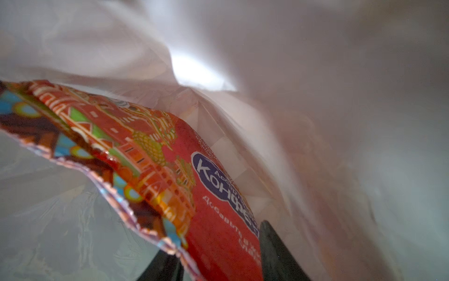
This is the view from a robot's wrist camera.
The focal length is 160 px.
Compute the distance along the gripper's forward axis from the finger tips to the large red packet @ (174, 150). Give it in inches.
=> about 0.9in
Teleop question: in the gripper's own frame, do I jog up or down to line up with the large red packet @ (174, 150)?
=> up
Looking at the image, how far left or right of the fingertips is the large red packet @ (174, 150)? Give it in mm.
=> left: 31mm
